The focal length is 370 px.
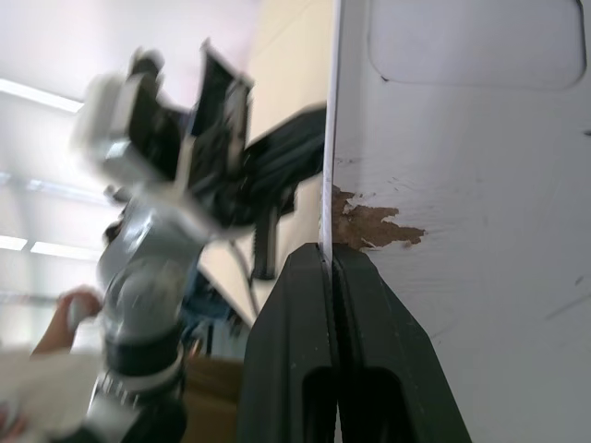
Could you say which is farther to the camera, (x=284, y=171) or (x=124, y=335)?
(x=124, y=335)

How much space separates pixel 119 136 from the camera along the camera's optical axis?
0.467ft

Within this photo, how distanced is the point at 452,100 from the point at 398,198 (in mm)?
45

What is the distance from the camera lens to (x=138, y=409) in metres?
0.251

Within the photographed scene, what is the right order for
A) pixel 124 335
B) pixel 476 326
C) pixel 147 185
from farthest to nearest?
pixel 124 335 → pixel 147 185 → pixel 476 326

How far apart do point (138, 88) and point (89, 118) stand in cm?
2.4

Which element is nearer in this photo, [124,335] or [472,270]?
[472,270]

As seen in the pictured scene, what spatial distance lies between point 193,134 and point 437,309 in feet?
0.472

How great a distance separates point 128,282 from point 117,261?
0.016 metres

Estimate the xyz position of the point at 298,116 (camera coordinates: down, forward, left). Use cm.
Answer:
(-4.5, 15.7, -0.3)

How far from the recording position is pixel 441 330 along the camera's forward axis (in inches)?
4.01

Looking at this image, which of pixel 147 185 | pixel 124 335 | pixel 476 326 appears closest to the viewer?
pixel 476 326

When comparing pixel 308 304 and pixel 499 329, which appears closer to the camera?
pixel 308 304

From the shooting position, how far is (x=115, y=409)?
247 mm

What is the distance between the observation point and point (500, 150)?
123 millimetres

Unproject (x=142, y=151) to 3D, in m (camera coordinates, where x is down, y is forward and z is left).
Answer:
(-0.029, 0.150, 0.061)

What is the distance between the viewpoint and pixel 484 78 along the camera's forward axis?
13.2cm

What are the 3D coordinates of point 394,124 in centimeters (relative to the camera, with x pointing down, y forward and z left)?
(-3.2, 12.1, -3.5)

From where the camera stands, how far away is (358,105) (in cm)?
12.5

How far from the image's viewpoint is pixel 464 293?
10.6 cm

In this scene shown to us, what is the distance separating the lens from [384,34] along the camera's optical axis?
0.432 feet

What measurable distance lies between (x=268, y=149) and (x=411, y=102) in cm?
7.0

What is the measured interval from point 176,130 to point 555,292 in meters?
0.164
